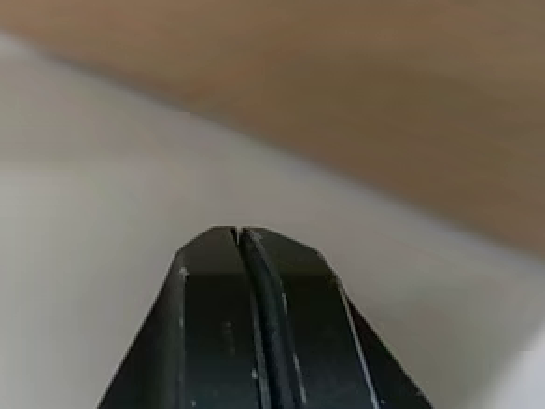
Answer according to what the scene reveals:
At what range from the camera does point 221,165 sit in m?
0.12

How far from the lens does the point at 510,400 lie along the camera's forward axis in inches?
4.74

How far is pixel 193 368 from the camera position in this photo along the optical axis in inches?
2.52

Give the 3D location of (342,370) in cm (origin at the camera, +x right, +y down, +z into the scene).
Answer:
(0.6, 1.5, 6.7)

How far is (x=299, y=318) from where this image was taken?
0.07 m

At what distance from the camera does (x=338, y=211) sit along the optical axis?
12.2cm

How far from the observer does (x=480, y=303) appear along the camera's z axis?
0.12m

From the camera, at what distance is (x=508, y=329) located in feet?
0.41

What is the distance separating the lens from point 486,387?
120mm

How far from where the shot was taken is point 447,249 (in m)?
0.13

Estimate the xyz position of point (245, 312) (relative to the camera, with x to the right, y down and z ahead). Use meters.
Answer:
(-0.003, 0.010, 0.071)

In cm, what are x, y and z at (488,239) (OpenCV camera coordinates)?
(3.5, 0.6, 12.6)
